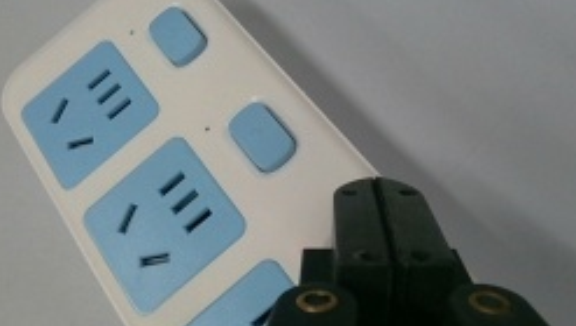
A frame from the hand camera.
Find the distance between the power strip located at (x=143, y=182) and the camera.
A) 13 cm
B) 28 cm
A) 13 cm
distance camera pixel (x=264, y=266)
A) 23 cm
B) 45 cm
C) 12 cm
C) 12 cm
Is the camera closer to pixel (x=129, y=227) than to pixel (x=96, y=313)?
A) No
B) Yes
B) Yes
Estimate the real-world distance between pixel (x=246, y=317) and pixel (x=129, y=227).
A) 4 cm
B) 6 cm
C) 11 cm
A) 4 cm
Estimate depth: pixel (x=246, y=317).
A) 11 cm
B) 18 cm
A) 11 cm
